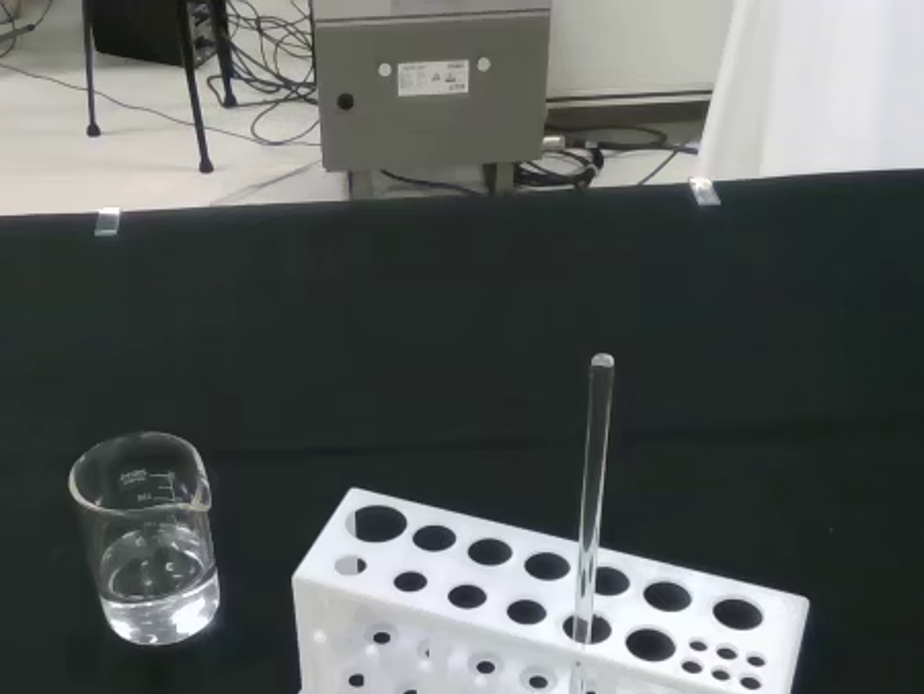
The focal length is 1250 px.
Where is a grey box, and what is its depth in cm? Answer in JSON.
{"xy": [432, 76], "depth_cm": 252.4}
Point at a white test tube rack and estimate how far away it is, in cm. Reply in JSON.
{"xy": [536, 676], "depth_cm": 56.9}
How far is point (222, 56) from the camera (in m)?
3.193
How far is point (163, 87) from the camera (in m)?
3.240
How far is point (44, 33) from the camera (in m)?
3.543
